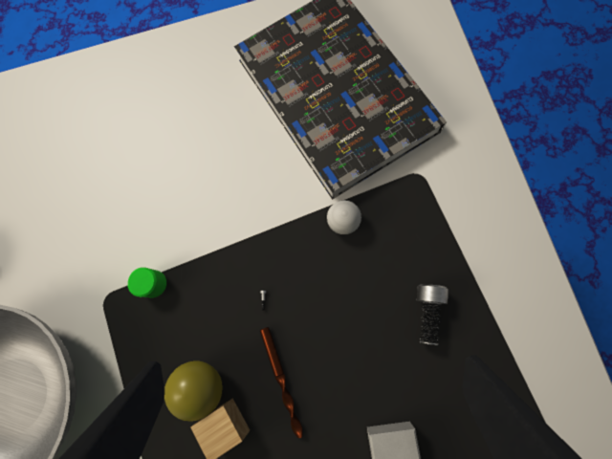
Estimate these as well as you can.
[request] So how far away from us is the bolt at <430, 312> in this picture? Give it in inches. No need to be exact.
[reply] 13 inches
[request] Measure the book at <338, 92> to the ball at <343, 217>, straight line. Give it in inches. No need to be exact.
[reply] 5 inches
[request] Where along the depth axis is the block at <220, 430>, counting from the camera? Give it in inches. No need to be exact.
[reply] 12 inches
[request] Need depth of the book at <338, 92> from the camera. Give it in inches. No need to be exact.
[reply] 14 inches
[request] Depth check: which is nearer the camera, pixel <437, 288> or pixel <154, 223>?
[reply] Pixel <437, 288>
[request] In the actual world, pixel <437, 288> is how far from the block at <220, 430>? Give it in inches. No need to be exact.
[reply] 8 inches
